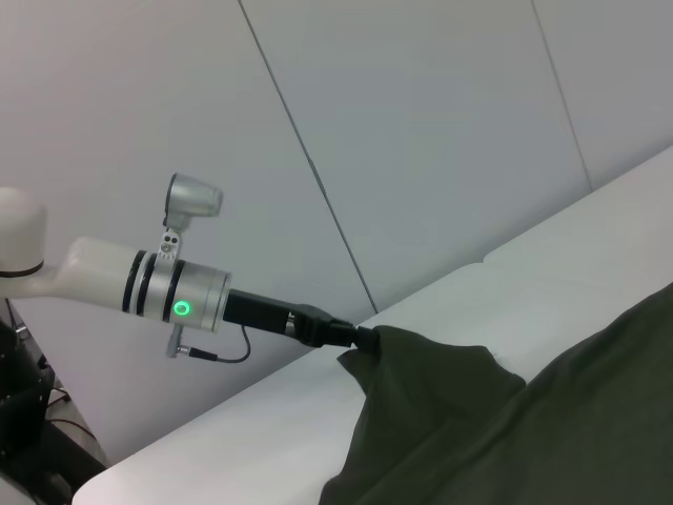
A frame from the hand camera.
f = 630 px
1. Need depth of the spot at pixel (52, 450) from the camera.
Its depth is about 170.1 cm.
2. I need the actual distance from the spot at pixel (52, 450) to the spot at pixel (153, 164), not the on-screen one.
I get 124.5 cm.
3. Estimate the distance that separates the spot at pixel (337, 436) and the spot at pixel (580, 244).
approx 39.7 cm
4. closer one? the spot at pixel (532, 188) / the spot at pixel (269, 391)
The spot at pixel (269, 391) is nearer the lens.
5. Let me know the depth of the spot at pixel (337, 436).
Roughly 63.3 cm from the viewpoint.
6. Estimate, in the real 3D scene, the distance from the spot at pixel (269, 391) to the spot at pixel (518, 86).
Looks like 54.2 cm.
